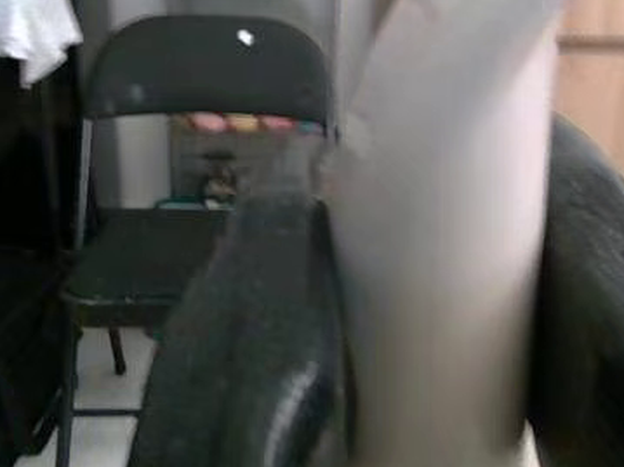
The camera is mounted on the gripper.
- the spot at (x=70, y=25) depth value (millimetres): 1336
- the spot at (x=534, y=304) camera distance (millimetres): 68
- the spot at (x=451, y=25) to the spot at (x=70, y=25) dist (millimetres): 1401
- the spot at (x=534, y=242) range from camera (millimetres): 65
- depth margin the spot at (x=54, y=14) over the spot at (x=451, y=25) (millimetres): 1202
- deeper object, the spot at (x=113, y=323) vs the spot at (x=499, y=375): spot at (x=113, y=323)
